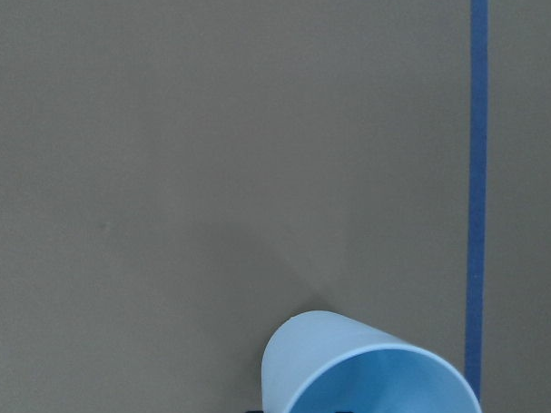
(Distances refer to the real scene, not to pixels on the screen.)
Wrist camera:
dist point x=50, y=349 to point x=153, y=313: 2.1 in.
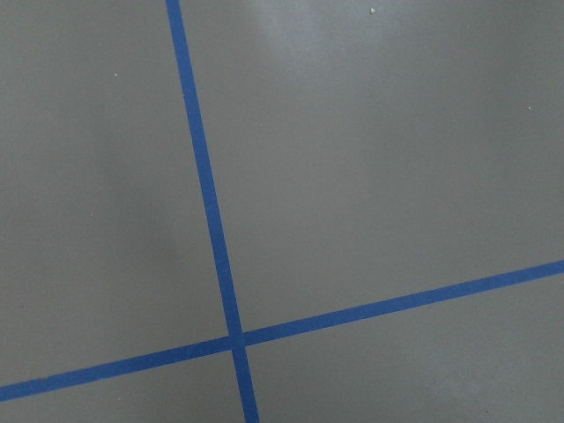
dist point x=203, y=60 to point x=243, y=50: 1.3 in.
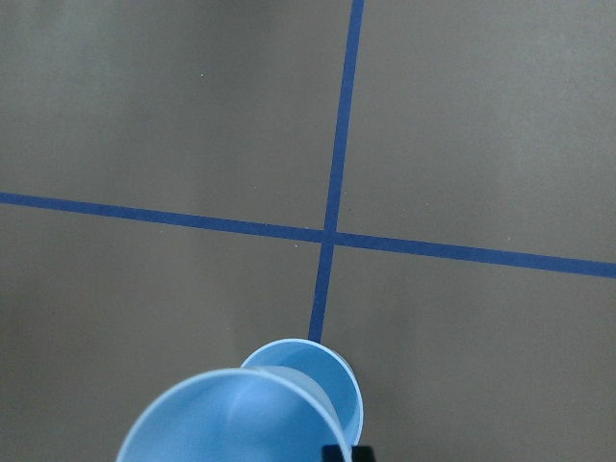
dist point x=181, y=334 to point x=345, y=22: 11.4 in.
